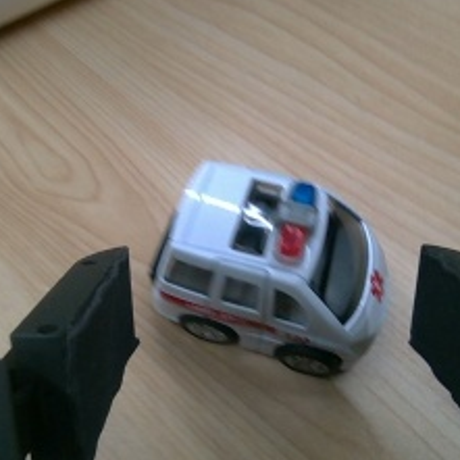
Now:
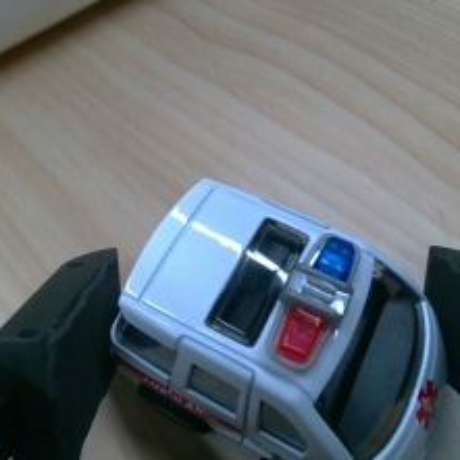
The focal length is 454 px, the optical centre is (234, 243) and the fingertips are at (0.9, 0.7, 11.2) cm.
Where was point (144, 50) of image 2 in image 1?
[158, 1]
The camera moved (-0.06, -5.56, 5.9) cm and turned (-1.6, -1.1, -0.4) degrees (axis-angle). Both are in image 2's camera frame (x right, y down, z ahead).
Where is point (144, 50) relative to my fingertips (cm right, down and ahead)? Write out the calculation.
Match in image 1: (158, 1)
Lens distortion: small
Without the rotation = (158, 1) rotated by (1.6, 1.1, 0.4) degrees = (168, -15)
Parallax in y = -15 − 50 = -65 px
Pixels from centre = -15 − 243 = -258 px
Depth = (focal length × move down − pixels from centre × move ahead) / parallax = (454 × (-5.56) − (-258) × 5.9) / (-65) = (-2524.24 − (-1522.2)) / (-65) = -1002.04 / (-65) = 15.4 cm
Right of the camera = (x − centre x) × depth / focal length = (144 − 234) × 15.4 / 454 = -3.1 cm
Down from the camera = (y − centre y) × depth / focal length = (50 − 243) × 15.4 / 454 = -6.5 cm
From the fingertips = (right, down, depth) − fingertips = (-3.1, -6.5, 15.4) − (0.9, 0.7, 11.2) = (-4.0, -7.2, 4.2) cm
Would the fingertips close on that exact spot? no
